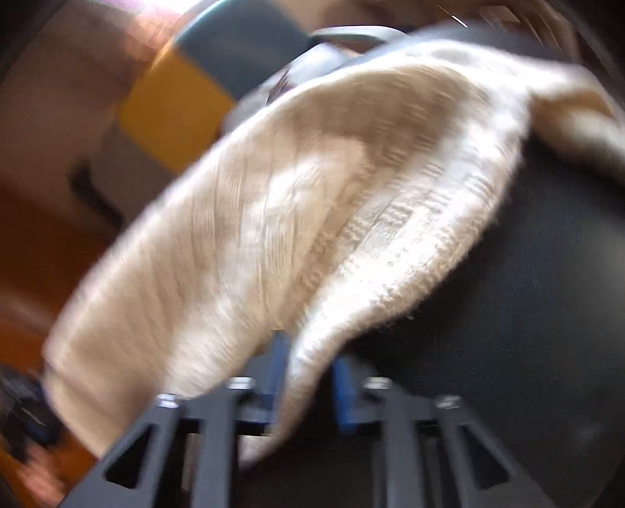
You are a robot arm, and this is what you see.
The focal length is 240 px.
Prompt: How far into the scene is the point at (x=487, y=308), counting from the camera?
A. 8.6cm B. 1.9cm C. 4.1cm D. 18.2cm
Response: A. 8.6cm

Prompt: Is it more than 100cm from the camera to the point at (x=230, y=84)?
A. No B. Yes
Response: A. No

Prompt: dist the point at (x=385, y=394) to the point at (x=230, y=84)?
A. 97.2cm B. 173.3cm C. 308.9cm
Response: A. 97.2cm

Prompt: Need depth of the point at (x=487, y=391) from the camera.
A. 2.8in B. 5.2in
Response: A. 2.8in

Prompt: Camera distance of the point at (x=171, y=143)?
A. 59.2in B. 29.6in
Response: B. 29.6in

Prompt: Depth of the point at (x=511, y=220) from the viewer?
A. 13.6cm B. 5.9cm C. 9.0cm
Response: C. 9.0cm

